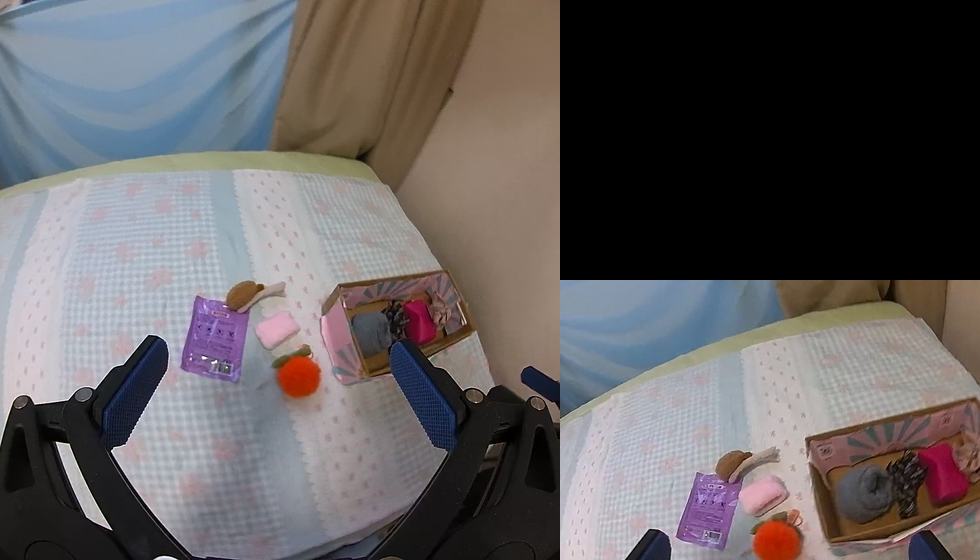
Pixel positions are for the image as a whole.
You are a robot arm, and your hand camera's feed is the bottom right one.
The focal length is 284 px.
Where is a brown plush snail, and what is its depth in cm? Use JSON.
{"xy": [736, 463], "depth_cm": 53.6}
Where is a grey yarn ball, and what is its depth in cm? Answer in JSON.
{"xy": [863, 495], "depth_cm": 40.7}
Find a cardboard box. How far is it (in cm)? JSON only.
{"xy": [819, 487], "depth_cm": 41.6}
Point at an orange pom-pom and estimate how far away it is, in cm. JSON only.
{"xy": [777, 543], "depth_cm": 41.7}
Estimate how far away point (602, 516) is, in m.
0.574
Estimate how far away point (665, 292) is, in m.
0.868
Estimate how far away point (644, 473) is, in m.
0.617
